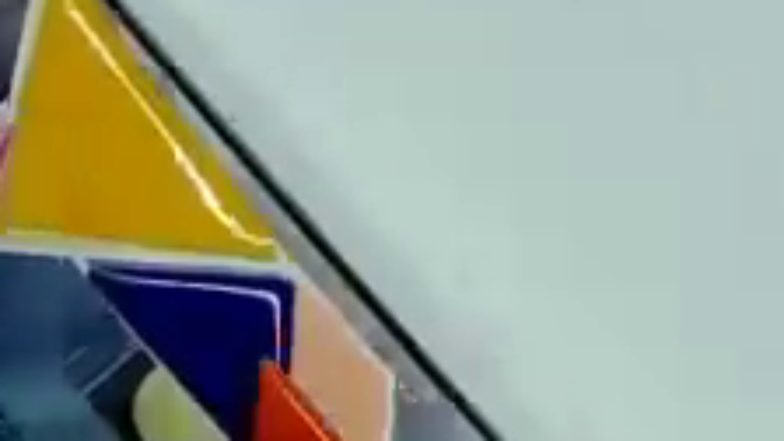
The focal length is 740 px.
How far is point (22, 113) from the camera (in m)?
0.146
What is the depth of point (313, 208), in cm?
16.7
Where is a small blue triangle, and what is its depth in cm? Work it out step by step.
Position in the image: (211, 327)
Opposite edges: (162, 365), (257, 278)
Span in pixels = √((257 − 162)² + (365 − 278)²) = 129 px
True span ≈ 2.5 cm
Distance = focal length × true span / span in pixels = 740 × 2.5 / 129 = 14.3 cm
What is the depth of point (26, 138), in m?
0.145
